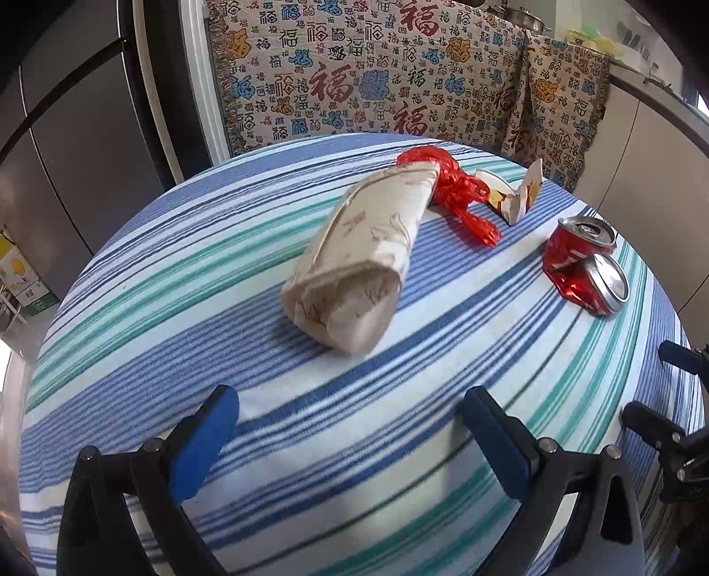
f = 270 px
[request] I want to know how far the point at (x=565, y=337) is from the camera. (in inches)
[reply] 4.9
[request] In three-dimensional space, how far apart are the point at (x=533, y=264) and the point at (x=467, y=99)? (in inches)
[reply] 30.6
[request] How far is the point at (x=197, y=253) from where the picture was taken? (in inches)
[reply] 6.4
[request] How far does the camera sit from the point at (x=295, y=487)? (in inches)
[reply] 3.3
[request] what depth is the point at (x=467, y=99) at
(in inches)
[reply] 23.5
[request] How far back from the lens is the point at (x=283, y=500)? (in inches)
[reply] 3.2
